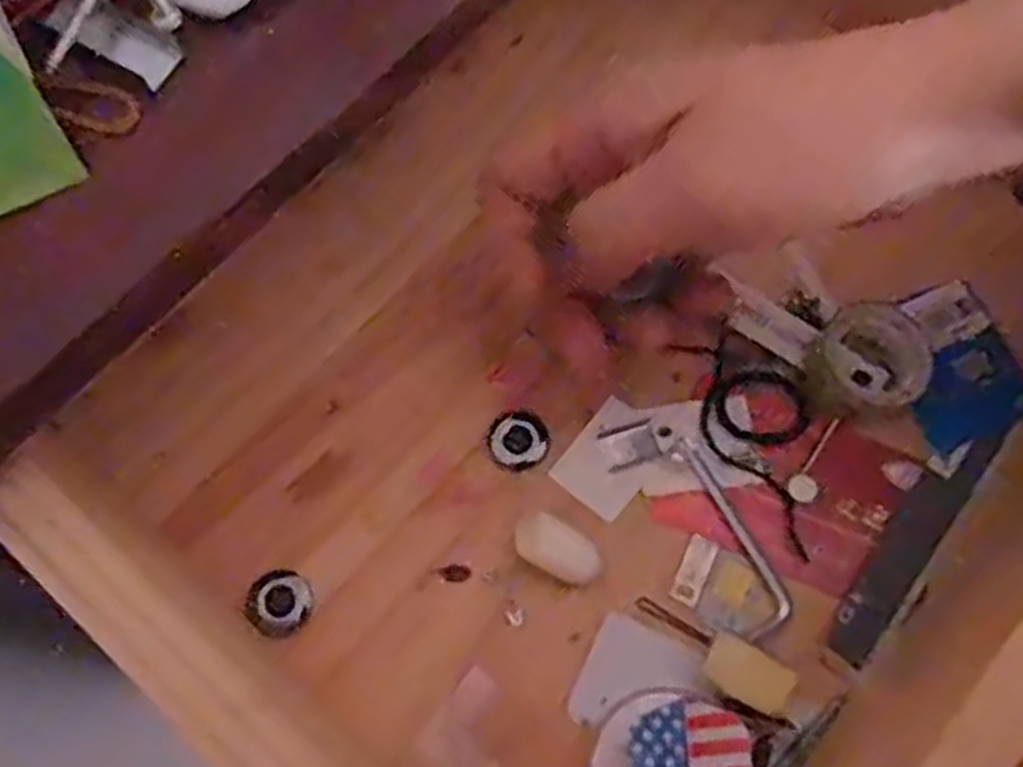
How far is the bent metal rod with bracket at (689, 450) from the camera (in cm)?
29.2
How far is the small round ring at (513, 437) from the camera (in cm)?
30.2
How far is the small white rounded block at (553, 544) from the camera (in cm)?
28.6
